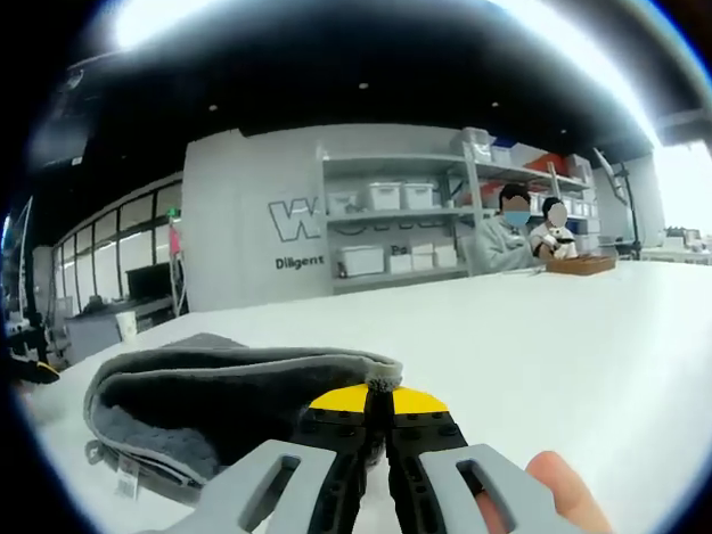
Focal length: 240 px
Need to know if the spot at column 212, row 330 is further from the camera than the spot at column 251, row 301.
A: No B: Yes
A
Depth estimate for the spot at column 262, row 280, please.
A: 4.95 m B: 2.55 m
B
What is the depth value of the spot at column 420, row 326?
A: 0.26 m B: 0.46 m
B
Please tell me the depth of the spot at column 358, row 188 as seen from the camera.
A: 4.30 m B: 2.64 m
B
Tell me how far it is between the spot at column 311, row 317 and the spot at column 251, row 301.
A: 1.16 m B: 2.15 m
B
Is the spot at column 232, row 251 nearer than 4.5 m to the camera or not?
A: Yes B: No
A
